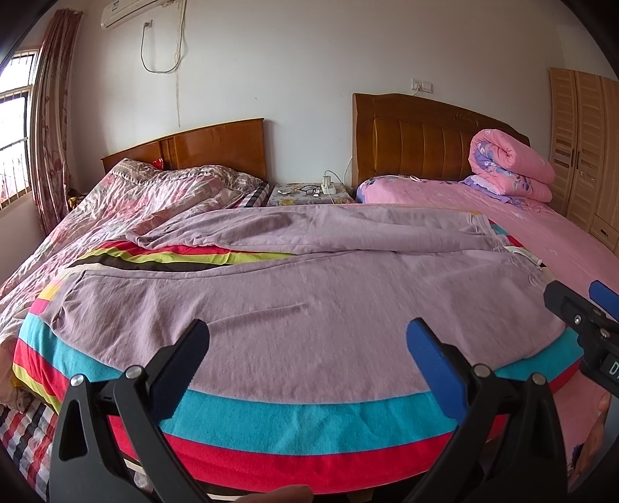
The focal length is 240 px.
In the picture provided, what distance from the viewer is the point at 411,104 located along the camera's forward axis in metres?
1.31

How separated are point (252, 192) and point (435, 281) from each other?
4.276 ft

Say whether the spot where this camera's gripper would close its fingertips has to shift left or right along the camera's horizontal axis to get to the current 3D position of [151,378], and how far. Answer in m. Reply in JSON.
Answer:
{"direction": "left", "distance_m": 0.054}

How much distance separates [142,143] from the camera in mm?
1445

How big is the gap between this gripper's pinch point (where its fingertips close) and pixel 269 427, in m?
0.13

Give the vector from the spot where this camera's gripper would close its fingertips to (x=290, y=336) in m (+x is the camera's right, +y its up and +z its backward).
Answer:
(-0.021, -0.059, -0.134)

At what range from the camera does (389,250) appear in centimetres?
41.4

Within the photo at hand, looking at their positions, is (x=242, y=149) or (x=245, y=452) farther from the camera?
(x=242, y=149)

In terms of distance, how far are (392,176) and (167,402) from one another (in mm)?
1596

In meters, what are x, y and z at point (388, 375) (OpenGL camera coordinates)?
(0.081, -0.122, -0.210)

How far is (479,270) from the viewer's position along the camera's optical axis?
342mm

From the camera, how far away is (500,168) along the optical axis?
107.8cm

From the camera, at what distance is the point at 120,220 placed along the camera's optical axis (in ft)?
3.51

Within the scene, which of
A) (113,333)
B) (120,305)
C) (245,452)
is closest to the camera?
(245,452)

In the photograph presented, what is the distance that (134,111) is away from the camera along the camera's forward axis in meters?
1.29

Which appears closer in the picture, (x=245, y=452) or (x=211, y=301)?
(x=245, y=452)

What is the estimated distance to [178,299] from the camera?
31.2 centimetres

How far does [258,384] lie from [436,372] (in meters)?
0.18

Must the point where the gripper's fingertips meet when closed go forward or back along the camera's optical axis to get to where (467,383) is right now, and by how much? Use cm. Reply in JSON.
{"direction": "back", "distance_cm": 7.2}

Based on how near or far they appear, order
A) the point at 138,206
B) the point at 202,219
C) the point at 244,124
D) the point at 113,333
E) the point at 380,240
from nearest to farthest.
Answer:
the point at 113,333, the point at 380,240, the point at 202,219, the point at 138,206, the point at 244,124

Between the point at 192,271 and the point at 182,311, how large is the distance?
0.10 metres

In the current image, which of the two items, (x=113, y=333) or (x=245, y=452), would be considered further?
(x=113, y=333)

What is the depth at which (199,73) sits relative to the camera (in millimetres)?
1225

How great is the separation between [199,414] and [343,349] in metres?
0.17

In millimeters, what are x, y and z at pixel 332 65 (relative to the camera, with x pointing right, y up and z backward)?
(167, 1311, -1265)

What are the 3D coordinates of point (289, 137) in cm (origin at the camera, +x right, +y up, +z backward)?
(-13.2, 82.8, -152.7)

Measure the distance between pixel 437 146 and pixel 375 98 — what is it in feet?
1.81
